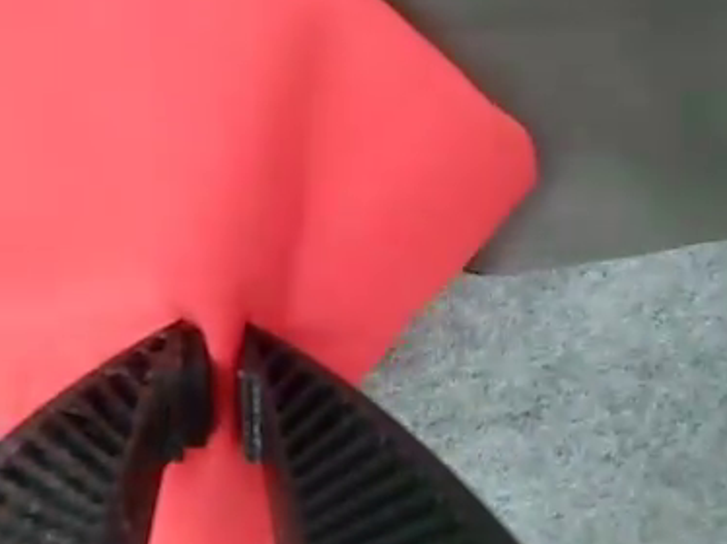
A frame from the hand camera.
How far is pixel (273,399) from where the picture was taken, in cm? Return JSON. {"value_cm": 11.9}
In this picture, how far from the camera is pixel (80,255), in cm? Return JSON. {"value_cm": 16.5}
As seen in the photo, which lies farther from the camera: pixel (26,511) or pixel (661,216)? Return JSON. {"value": "pixel (661,216)"}
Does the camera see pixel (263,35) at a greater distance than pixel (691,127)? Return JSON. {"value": false}
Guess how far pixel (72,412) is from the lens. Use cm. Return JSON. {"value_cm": 10.7}
